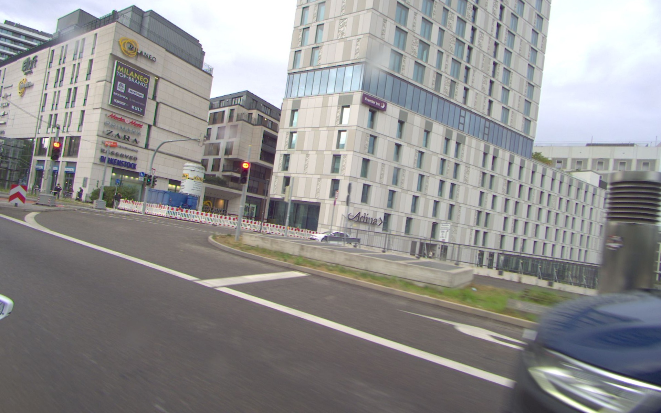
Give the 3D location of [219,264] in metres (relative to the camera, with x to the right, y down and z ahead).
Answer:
(-2.84, 1.19, 8.58)

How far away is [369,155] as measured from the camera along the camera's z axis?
4069cm

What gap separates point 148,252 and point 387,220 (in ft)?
119

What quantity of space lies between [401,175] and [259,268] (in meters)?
36.8

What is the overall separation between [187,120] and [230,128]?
1258cm

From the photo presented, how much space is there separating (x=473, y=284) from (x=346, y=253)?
444 centimetres

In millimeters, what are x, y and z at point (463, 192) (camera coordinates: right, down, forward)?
(19169, -3207, 49632)

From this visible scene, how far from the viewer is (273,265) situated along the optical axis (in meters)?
9.41

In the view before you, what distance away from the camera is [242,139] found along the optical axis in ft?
198

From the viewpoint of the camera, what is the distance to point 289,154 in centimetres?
4463

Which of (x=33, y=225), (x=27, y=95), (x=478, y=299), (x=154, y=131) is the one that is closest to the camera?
(x=478, y=299)

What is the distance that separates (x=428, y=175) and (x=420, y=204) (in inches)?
160

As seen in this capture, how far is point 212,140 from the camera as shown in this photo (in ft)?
216

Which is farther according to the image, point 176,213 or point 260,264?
point 176,213

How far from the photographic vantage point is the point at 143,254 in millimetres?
8511

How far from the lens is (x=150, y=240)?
36.4 ft

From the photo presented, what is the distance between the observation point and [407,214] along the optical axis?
145ft

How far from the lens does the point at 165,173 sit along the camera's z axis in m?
48.2

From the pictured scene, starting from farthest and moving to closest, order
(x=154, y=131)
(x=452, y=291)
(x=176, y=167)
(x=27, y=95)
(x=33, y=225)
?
(x=27, y=95) > (x=176, y=167) > (x=154, y=131) > (x=33, y=225) > (x=452, y=291)

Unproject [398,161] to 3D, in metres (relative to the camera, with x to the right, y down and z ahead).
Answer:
(8.54, -6.67, 43.39)

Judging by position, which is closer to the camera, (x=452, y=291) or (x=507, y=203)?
(x=452, y=291)

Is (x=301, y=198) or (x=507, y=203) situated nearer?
(x=301, y=198)

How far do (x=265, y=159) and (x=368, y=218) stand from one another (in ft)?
107
